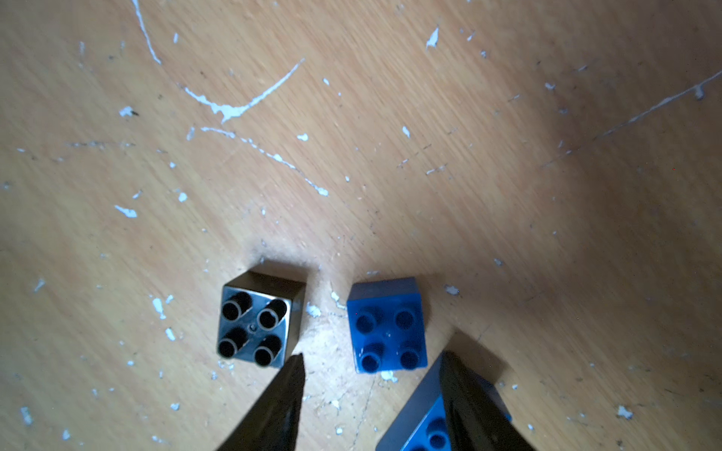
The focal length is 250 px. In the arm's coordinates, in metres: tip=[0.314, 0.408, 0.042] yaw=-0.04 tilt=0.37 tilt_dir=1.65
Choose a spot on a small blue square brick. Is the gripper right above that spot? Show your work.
Small blue square brick: at (382, 304)
Spot straight below the gripper: (368, 353)
Gap right in the image ≈ 0.006 m
Gap up in the image ≈ 0.018 m
Image right, in the arm's axes = (cos(yaw), sin(yaw)) = (cos(-0.04), sin(-0.04)) = (0.999, -0.040)
Image up, in the arm's axes = (-sin(yaw), cos(yaw)) = (0.040, 0.999)
Move = gap right × image right + gap up × image up = 0.006 × (0.999, -0.040) + 0.018 × (0.040, 0.999) = (0.007, 0.018) m
New position = tip + move = (0.314, 0.408) + (0.007, 0.018) = (0.321, 0.426) m
Length of the move = √(0.007² + 0.018²) = 0.019 m
Lined up (within 0.02 m)? 0.019 < 0.02, so yes
